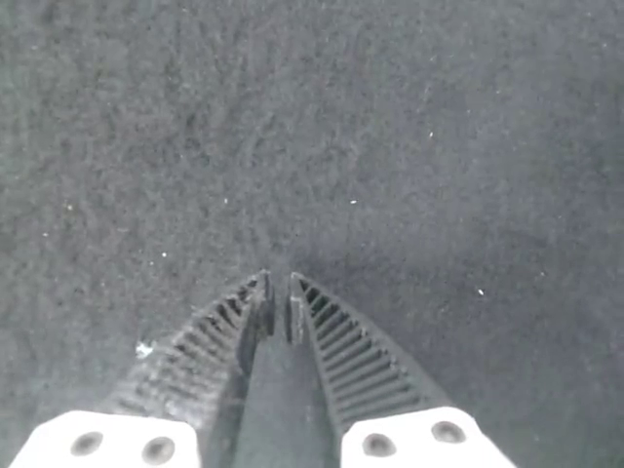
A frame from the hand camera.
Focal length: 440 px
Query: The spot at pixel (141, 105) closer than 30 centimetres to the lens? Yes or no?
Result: yes
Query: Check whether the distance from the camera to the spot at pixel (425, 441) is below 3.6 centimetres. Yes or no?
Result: no
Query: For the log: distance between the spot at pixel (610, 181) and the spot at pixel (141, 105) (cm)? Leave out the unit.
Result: 14.8
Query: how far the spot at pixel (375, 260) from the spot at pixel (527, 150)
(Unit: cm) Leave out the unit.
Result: 6.0
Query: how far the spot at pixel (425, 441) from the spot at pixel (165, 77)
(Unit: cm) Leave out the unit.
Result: 12.5
